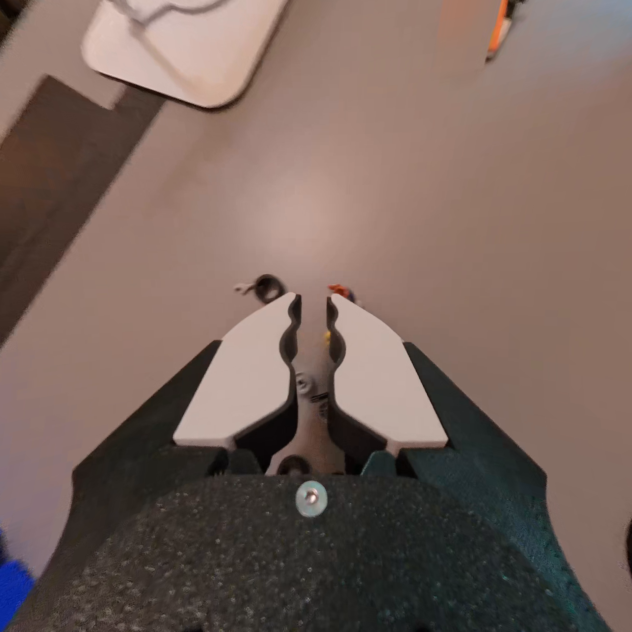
[request] Find the depth of point <443, 266>. Answer in cm. Just the number.
[reply] 17.6
[request] Does point <40, 254> fall at a range of less than 52 cm from the camera? (yes/no)
[reply] Yes.
[request] How far from the camera would you say point <465, 238> is (cm)? Just the number.
[reply] 17.6
[request] How far do you reckon point <66, 36> is from point <100, 219> (cm)? Just the number.
[reply] 19.0
